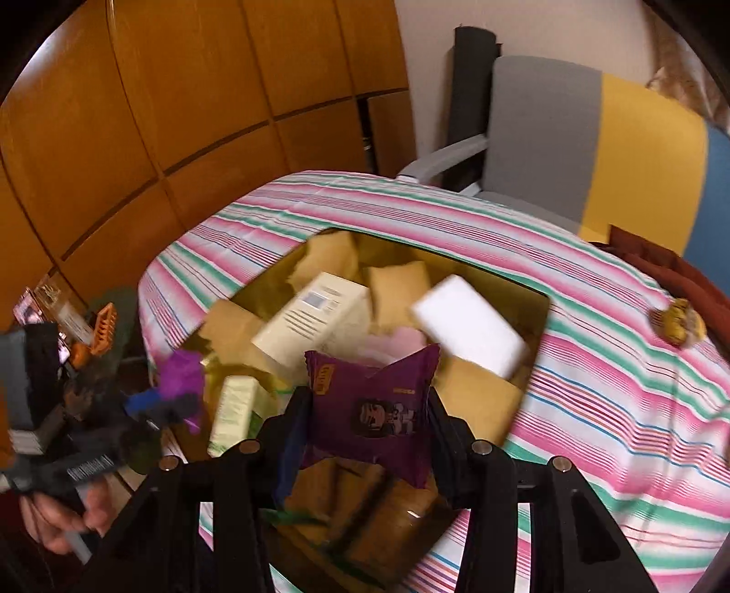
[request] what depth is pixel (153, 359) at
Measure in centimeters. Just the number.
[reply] 30.2
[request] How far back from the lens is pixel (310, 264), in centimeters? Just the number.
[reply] 28.9
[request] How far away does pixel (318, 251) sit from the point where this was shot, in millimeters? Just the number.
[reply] 299
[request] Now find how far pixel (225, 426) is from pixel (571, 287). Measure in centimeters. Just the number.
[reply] 37.2
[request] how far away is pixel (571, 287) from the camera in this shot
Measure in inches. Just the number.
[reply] 10.1
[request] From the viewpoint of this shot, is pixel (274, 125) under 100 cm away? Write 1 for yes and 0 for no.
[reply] 1
